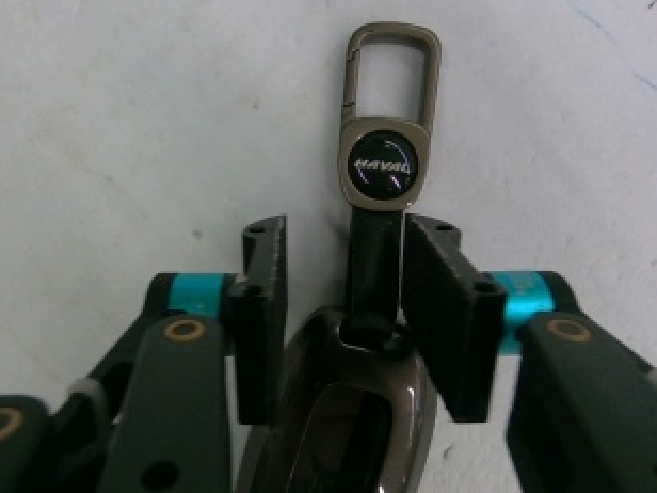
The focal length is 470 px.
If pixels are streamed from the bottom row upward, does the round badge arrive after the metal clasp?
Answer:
no
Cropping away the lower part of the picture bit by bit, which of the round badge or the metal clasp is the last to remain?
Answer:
the metal clasp
